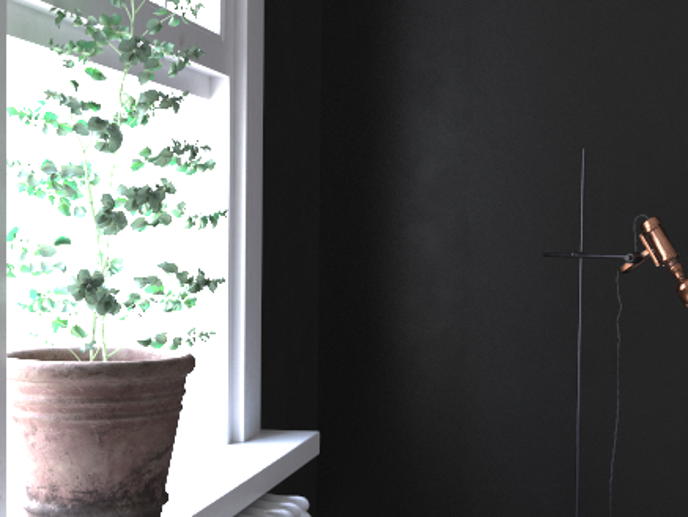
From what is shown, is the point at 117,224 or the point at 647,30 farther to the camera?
the point at 647,30

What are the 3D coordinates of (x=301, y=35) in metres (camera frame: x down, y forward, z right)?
(-0.80, 5.08, -0.15)

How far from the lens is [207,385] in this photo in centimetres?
382

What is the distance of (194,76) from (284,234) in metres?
1.28

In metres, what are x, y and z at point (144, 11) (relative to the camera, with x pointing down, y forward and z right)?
(-0.54, 3.12, -0.43)

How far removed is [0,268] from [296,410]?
280 cm

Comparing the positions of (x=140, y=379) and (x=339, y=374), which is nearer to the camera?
(x=140, y=379)

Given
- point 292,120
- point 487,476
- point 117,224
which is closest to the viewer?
point 117,224

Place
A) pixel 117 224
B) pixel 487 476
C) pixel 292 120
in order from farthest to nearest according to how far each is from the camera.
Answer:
1. pixel 487 476
2. pixel 292 120
3. pixel 117 224

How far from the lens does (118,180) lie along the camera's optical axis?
12.9 feet

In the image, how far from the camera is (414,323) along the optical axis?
535 centimetres

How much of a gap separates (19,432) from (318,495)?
2.92 metres

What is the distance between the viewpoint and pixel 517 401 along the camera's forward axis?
5279 millimetres

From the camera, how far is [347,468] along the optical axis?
542 centimetres

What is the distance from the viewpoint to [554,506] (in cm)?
526

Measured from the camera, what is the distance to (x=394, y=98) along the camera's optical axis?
5353mm

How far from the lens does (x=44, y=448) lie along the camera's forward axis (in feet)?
8.50

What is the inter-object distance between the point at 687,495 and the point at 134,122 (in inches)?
123

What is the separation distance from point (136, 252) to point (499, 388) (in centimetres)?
186

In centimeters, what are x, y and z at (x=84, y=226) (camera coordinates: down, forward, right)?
(-9, 397, -71)

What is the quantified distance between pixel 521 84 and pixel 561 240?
61 centimetres

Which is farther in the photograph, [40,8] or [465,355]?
[465,355]

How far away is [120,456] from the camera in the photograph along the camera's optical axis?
2592 millimetres
